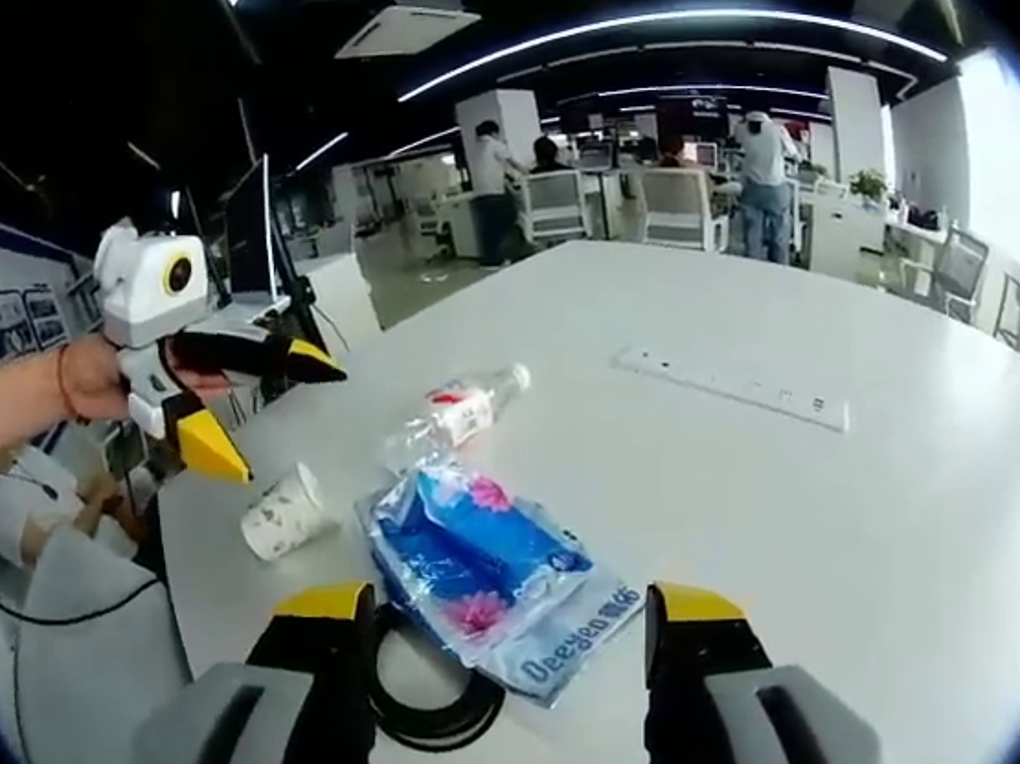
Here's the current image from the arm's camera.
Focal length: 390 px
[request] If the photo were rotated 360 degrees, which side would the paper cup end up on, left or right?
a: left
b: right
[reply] a
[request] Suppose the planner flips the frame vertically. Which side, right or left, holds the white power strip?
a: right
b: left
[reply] a
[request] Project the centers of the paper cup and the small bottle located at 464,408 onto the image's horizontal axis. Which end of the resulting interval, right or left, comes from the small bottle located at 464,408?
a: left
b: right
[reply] b
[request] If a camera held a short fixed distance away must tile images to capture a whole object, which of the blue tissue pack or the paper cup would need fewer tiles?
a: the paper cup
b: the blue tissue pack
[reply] a
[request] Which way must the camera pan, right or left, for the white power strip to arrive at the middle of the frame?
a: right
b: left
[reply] a
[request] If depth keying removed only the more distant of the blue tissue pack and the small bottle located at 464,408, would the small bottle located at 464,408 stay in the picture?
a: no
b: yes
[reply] a
